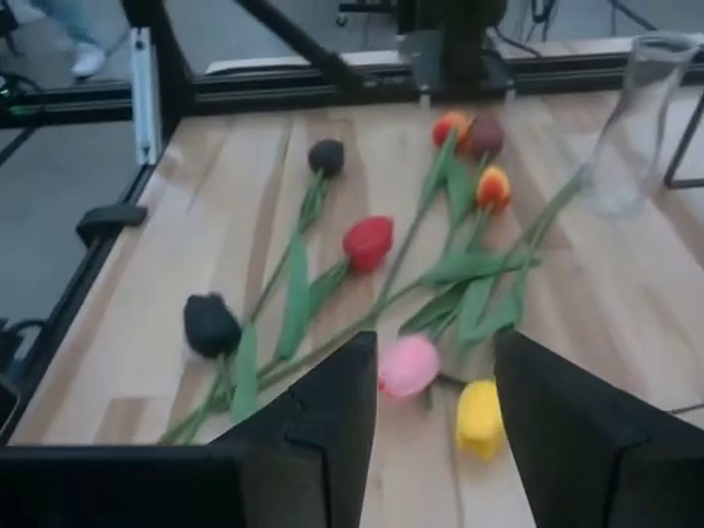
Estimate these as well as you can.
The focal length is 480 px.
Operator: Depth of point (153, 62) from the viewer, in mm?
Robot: 555 mm.
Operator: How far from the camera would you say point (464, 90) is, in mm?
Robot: 575 mm.
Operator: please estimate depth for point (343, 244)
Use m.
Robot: 0.38 m.
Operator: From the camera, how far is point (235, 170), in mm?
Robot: 521 mm.
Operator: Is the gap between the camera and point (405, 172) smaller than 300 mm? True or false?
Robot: False.
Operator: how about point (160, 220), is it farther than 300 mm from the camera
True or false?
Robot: True.
